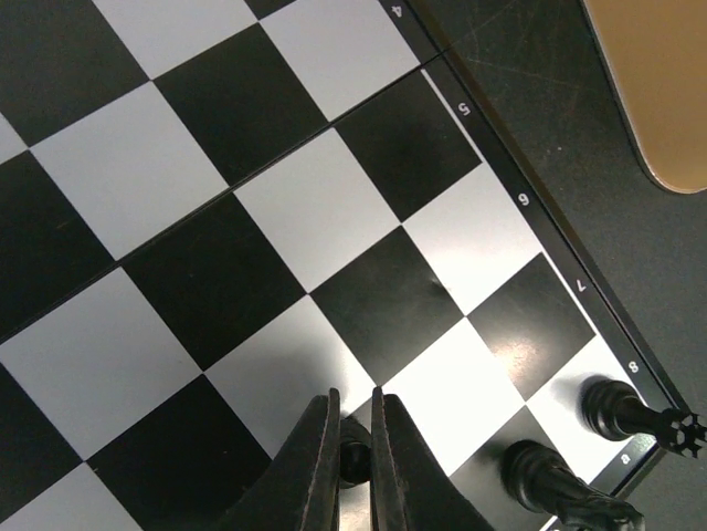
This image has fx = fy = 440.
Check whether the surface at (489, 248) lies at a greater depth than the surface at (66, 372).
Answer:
Yes
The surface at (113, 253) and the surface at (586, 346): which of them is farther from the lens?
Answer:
The surface at (586, 346)
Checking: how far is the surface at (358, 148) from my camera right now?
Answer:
0.116 metres
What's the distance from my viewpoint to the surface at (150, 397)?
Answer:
0.101 metres
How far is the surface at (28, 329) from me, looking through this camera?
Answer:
0.095 metres
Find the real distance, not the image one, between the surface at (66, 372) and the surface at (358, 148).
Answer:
0.088 metres
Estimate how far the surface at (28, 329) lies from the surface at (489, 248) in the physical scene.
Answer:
0.116 metres
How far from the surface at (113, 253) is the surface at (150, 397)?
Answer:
0.035 metres
